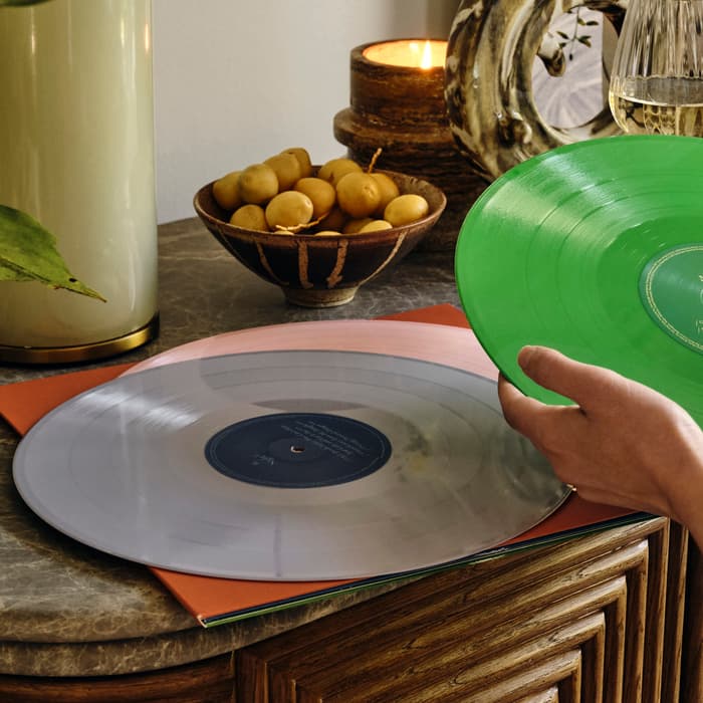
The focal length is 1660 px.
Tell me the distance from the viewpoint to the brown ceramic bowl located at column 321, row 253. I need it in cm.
About 107.5 centimeters.
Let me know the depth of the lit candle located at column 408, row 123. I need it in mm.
The lit candle located at column 408, row 123 sits about 1248 millimeters away.
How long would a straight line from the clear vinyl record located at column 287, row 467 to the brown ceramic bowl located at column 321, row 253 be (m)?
It comes to 0.230 meters.
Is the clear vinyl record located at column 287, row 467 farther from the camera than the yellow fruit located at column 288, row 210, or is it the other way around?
I'd go with the yellow fruit.
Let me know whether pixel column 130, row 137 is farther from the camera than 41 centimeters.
yes
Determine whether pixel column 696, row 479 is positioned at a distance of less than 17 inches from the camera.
no
